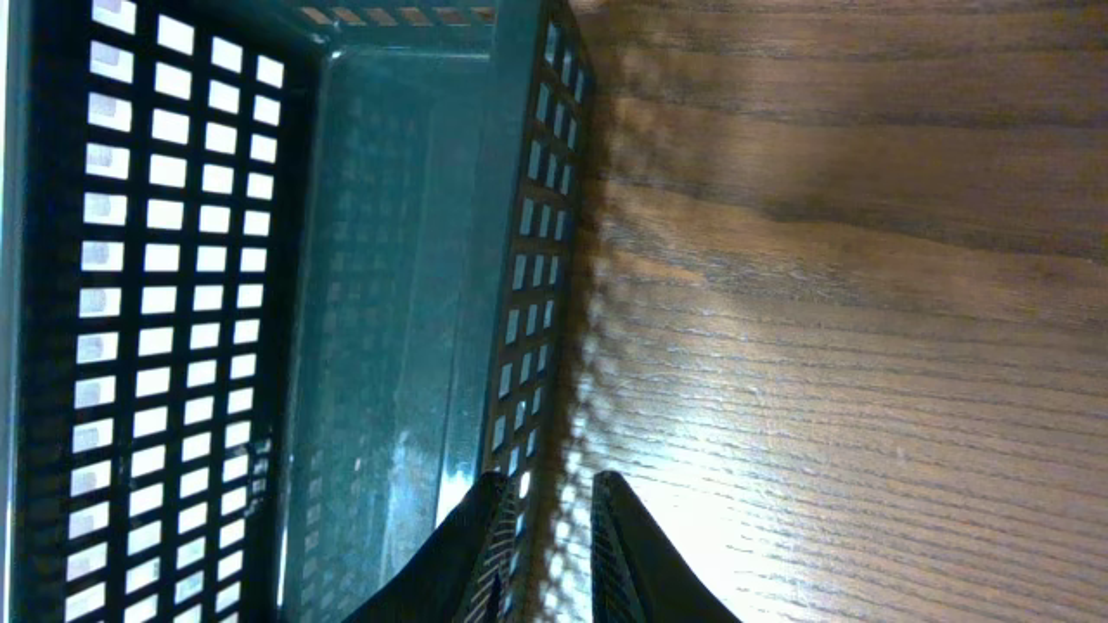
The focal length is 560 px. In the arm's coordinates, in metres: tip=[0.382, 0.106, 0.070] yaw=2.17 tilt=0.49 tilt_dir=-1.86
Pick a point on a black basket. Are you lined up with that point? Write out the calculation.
Black basket: at (295, 165)
Going straight down, the gripper lands at: (635, 410)
Offset right in the picture ~ -0.118 m
Offset up in the picture ~ 0.079 m
Picture right, in the arm's axes = (cos(yaw), sin(yaw)) = (cos(2.17), sin(2.17)) = (-0.564, 0.826)
Picture up, in the arm's axes = (-sin(yaw), cos(yaw)) = (-0.826, -0.564)
Move = offset right * picture right + offset up * picture up = -0.118 * (-0.564, 0.826) + 0.079 * (-0.826, -0.564) = (0.001, -0.142) m
Target = tip + move = (0.382, 0.106) + (0.001, -0.142) = (0.383, -0.036) m
Distance to move = sqrt(0.001**2 + (-0.142)**2) = 0.142 m
Lined up (within 0.02 m)? 0.142 >= 0.02, so no
